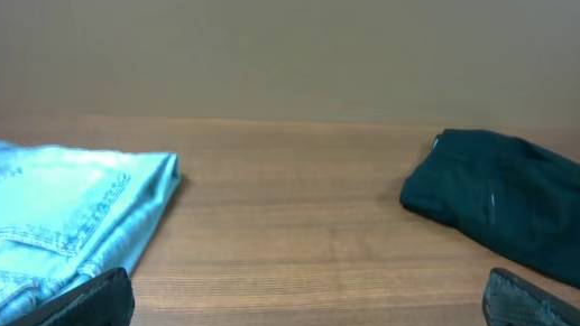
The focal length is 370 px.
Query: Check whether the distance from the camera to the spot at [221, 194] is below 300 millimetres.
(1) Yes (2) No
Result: 2
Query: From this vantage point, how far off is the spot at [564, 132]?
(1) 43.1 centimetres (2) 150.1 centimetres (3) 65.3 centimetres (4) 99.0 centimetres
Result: 3
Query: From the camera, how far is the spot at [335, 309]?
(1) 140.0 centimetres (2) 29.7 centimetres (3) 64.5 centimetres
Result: 2
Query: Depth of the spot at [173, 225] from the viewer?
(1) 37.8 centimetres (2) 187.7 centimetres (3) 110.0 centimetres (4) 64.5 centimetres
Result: 1
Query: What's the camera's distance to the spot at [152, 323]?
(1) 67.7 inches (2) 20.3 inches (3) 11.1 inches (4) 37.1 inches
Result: 3
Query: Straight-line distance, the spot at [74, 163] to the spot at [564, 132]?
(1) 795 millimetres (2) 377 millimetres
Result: 1
